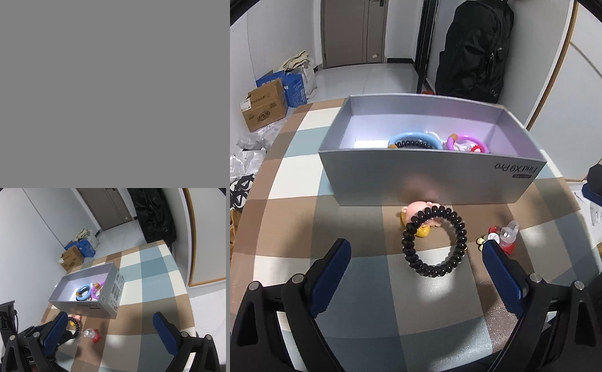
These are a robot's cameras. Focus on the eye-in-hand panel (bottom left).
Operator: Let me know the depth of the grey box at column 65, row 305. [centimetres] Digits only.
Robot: 20.3
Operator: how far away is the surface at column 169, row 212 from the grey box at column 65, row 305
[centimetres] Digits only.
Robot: 53.0
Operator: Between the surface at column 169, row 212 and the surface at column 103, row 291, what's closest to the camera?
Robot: surface at column 103, row 291
